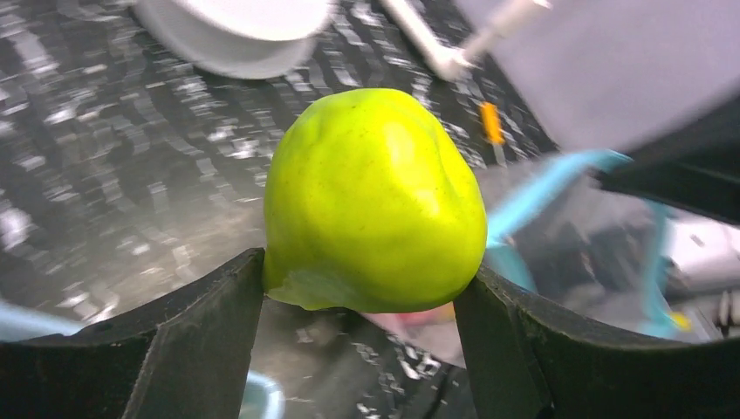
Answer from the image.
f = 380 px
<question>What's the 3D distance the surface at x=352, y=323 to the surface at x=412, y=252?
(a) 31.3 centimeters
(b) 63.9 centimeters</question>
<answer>(a) 31.3 centimeters</answer>
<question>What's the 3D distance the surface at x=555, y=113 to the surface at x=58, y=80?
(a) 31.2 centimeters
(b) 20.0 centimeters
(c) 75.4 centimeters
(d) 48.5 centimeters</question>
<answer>(c) 75.4 centimeters</answer>
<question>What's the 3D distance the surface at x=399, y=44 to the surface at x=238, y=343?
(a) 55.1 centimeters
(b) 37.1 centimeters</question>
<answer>(a) 55.1 centimeters</answer>
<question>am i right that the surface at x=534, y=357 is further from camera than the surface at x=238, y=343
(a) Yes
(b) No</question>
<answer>(b) No</answer>
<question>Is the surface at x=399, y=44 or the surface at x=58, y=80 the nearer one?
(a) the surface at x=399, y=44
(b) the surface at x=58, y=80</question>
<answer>(b) the surface at x=58, y=80</answer>
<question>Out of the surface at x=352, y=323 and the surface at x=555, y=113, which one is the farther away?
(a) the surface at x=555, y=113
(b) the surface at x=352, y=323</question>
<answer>(a) the surface at x=555, y=113</answer>
